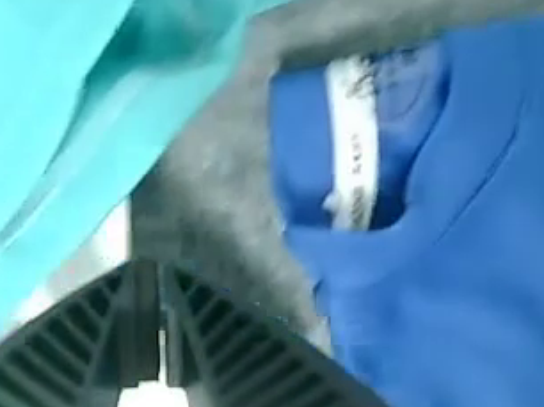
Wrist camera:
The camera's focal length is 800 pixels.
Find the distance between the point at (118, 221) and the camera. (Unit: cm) 20.0 cm
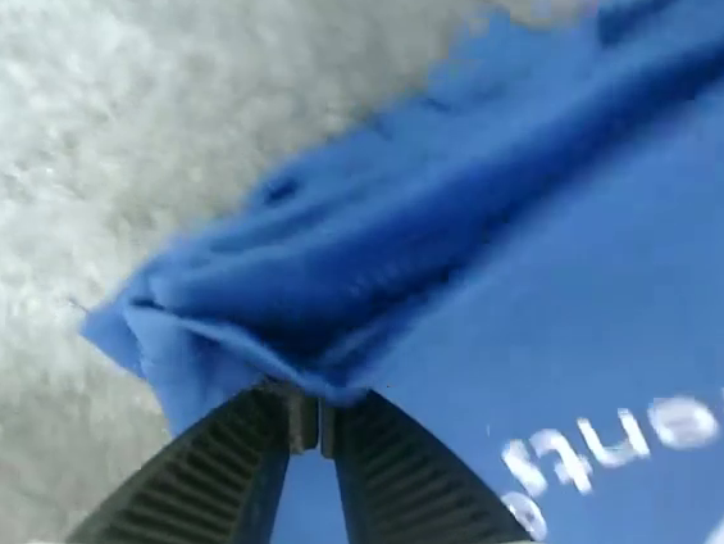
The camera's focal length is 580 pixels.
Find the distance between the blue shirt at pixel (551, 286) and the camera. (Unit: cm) 11.9 cm
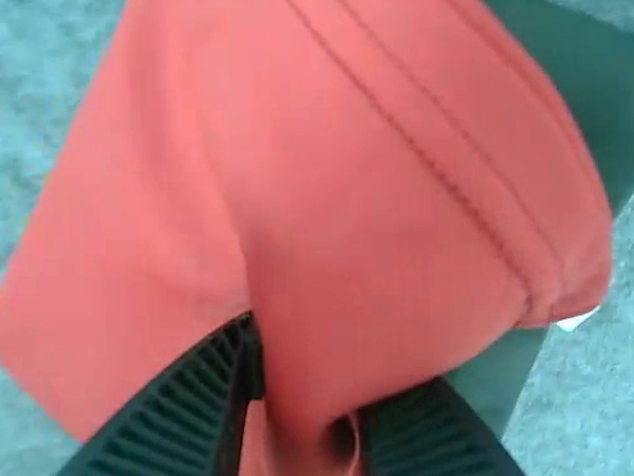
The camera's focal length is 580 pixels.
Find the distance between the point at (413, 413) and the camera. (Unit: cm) 9.9 cm
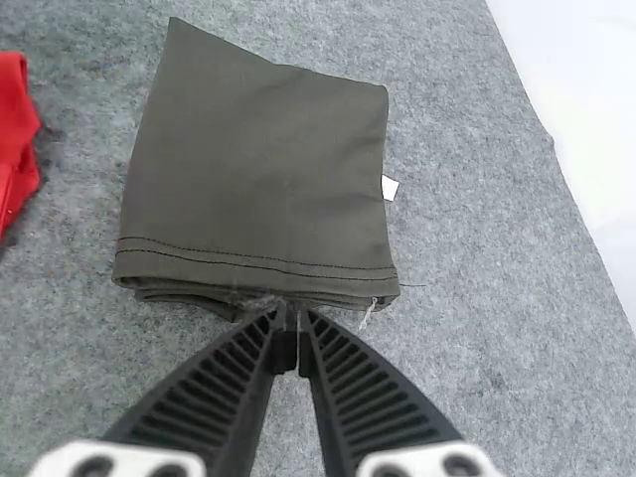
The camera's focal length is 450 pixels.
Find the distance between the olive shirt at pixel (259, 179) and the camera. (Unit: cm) 25.3 cm
